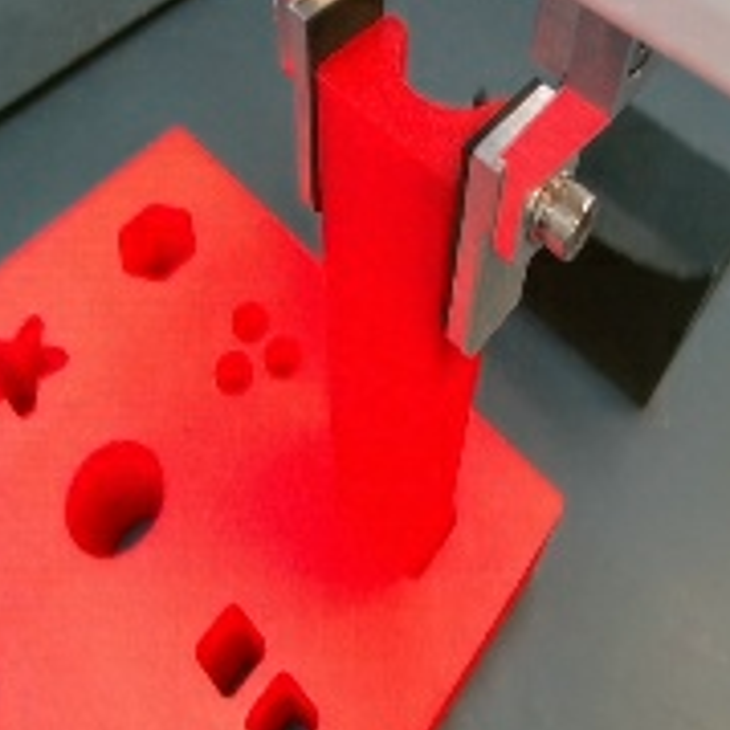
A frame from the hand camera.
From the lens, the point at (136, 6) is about 0.43 m away.
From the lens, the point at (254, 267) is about 0.28 m away.
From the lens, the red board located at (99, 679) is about 0.20 m away.
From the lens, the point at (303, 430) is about 0.24 m away.
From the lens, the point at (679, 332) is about 0.28 m away.
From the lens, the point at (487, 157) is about 0.11 m away.
